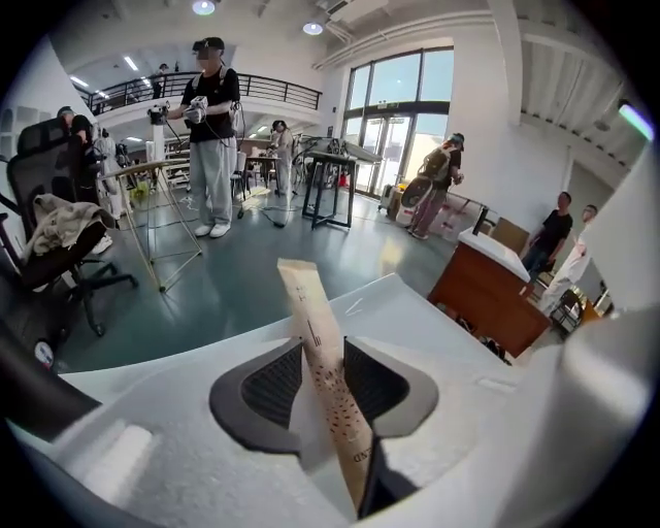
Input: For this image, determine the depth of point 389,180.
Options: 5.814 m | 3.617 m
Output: 3.617 m
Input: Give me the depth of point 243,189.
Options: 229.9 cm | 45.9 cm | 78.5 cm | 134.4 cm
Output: 229.9 cm
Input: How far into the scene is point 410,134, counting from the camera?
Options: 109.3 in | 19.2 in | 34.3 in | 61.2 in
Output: 109.3 in
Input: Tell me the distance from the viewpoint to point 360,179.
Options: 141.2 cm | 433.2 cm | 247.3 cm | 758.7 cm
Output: 433.2 cm
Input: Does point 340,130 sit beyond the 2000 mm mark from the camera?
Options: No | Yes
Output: Yes
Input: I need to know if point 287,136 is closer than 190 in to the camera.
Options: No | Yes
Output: Yes
